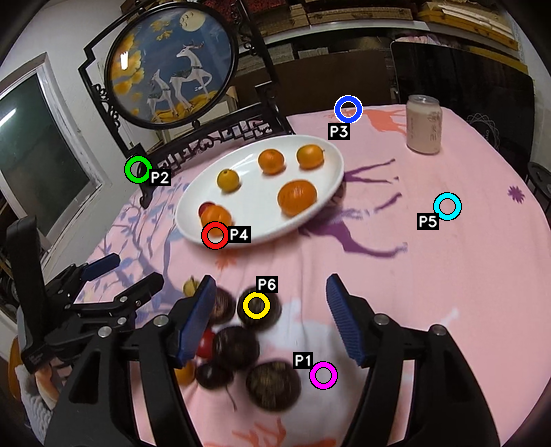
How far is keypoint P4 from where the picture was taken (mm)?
256 mm
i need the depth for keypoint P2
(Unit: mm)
429 mm
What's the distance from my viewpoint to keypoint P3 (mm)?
469 mm
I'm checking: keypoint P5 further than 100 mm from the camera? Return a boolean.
true
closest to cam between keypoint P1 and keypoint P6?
keypoint P1
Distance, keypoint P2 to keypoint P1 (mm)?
533 mm
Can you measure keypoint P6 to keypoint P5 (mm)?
241 mm
